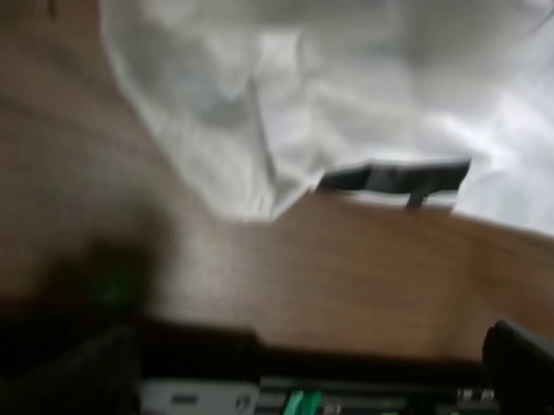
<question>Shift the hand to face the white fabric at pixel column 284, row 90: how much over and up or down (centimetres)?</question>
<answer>left by 1 cm, up by 4 cm</answer>
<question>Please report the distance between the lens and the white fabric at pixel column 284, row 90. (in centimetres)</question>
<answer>18 cm</answer>
